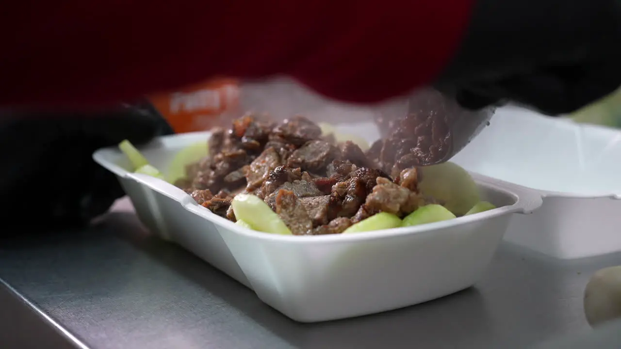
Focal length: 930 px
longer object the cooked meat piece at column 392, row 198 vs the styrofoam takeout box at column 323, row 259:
the styrofoam takeout box
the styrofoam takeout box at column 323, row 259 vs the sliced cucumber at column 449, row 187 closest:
the styrofoam takeout box
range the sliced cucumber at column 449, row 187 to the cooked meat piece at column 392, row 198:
0.07 m
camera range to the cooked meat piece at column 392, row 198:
0.51 m
